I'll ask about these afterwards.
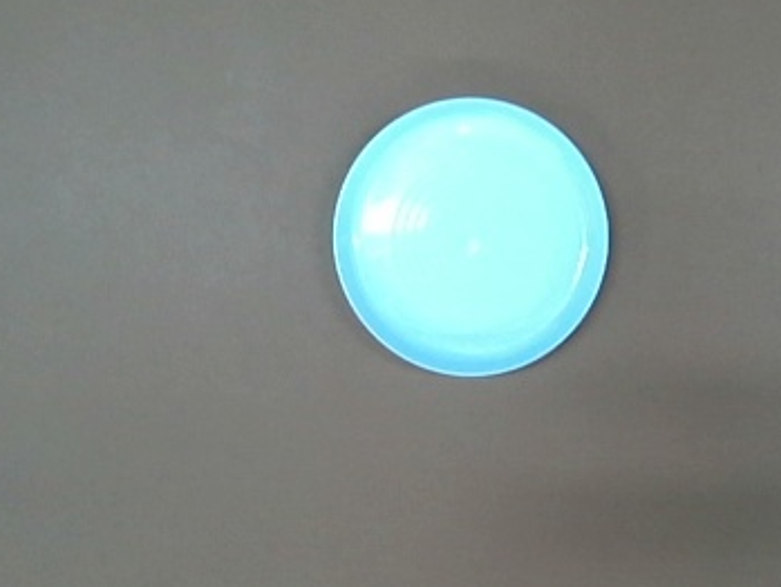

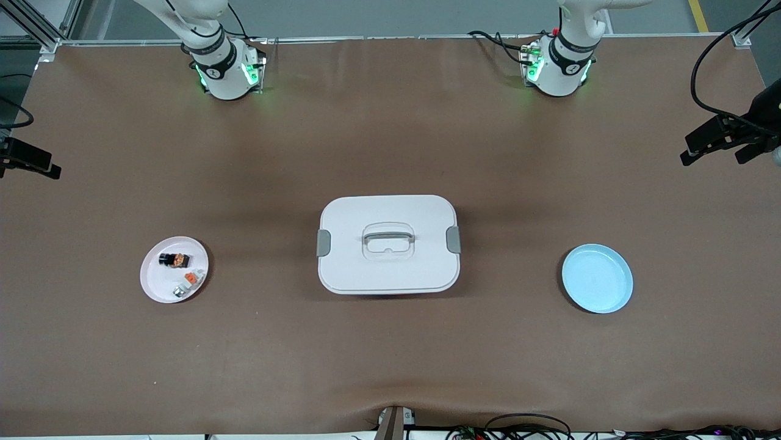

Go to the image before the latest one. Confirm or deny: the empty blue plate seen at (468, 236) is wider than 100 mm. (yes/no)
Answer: Yes.
